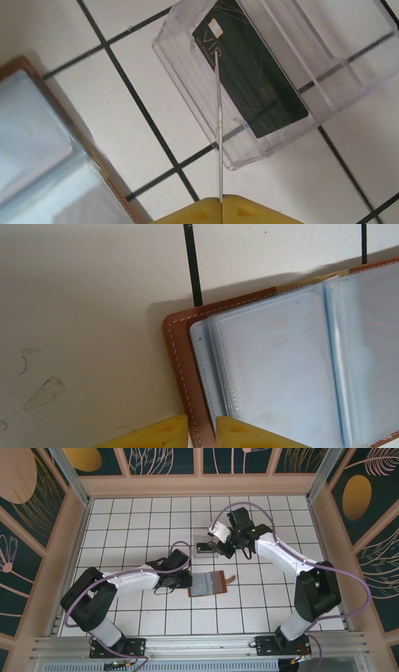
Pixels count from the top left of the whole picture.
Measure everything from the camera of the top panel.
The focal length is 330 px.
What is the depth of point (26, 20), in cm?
22.8
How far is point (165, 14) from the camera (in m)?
0.238
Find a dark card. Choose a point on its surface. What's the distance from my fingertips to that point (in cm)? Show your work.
Where the fingertips would meet: at (221, 214), depth ≈ 9.3 cm
Dark card: at (251, 77), depth ≈ 19.7 cm
Ahead = object depth - fingertip depth = 19.7 - 9.3 = 10.4 cm
Right of the fingertips ≈ 2.1 cm
Down from the fingertips ≈ -4.4 cm
Distance = sqrt(ahead^2 + right^2 + down^2) = sqrt(10.4^2 + 2.1^2 + (-4.4)^2) = 11.5 cm
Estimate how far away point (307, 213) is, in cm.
22.5
